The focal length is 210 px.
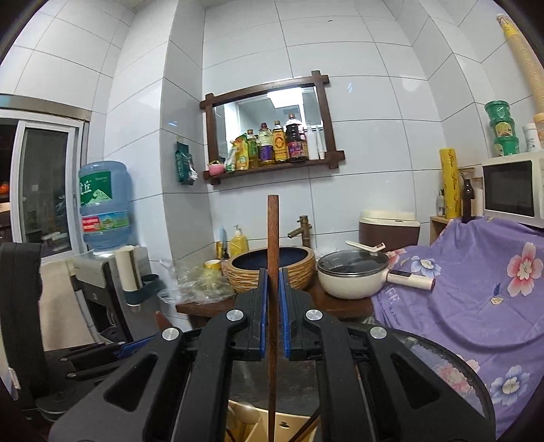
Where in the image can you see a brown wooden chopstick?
(273, 238)

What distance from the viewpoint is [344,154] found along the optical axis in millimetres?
1028

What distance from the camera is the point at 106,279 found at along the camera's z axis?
60.7 cm

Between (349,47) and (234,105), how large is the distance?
0.849 metres

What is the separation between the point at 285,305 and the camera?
0.087 metres

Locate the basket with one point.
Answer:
(292, 422)

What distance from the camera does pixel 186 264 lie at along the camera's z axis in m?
0.866

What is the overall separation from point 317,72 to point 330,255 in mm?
997

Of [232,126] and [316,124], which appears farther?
[232,126]

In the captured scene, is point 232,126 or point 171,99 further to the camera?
point 232,126

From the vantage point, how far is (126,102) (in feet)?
2.712

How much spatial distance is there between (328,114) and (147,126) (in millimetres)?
929

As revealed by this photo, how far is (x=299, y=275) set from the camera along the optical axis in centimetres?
75.9

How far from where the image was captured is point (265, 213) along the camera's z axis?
1150 mm

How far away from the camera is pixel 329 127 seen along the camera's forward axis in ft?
3.266

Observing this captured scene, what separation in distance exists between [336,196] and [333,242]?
0.246 meters

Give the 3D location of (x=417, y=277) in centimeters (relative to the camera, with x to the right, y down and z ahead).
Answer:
(47.4, 19.1, 54.3)

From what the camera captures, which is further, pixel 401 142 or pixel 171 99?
pixel 401 142

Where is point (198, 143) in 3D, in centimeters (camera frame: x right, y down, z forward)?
(-43.0, -44.5, 112.7)
